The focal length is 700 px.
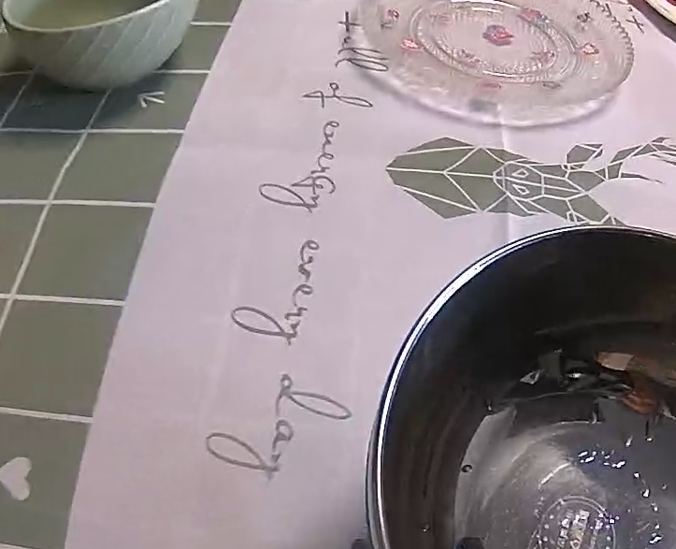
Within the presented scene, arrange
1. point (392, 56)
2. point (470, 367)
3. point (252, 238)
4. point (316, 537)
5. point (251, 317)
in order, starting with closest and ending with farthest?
point (470, 367)
point (316, 537)
point (251, 317)
point (252, 238)
point (392, 56)

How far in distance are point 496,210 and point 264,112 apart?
0.116m

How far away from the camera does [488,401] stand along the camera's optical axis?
0.175 m

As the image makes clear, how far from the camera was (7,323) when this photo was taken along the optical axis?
0.246 m

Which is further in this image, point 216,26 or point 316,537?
point 216,26

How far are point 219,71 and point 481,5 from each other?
160 mm

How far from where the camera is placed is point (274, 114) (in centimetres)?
31.8

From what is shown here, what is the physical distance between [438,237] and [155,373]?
0.394ft

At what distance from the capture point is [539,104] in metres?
0.331

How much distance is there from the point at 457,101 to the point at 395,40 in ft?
0.192

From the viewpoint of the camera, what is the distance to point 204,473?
21.2cm

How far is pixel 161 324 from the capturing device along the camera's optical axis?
0.808ft

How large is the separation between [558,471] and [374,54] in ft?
0.809

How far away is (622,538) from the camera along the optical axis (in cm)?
16.4

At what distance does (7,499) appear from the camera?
0.668 feet

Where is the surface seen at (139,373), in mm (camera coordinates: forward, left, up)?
(234, 69, -32)

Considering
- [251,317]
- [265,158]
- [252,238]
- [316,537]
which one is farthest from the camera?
[265,158]

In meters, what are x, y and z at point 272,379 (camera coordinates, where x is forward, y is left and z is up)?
(0.233, 0.022, -0.035)

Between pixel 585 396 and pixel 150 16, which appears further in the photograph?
pixel 150 16

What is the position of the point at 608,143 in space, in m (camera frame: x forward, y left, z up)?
(0.317, -0.128, 0.067)

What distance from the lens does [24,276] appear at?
25.9 centimetres

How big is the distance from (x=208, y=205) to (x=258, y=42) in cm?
12.1

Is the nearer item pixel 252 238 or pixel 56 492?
pixel 56 492
